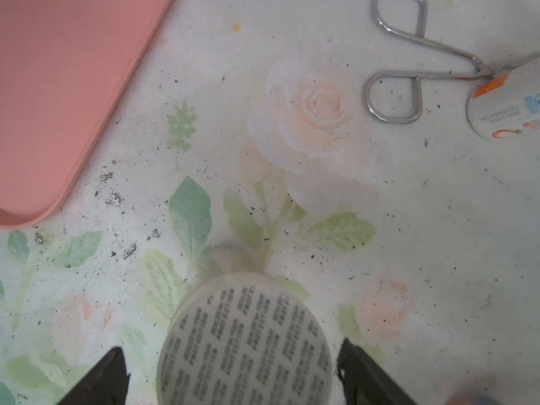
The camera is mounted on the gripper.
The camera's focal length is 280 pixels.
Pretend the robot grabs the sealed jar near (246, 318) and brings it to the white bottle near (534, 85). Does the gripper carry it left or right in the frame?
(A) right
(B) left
A
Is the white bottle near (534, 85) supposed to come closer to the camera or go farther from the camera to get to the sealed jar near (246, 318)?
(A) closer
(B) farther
A
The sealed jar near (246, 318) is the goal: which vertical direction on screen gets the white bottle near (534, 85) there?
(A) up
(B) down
B
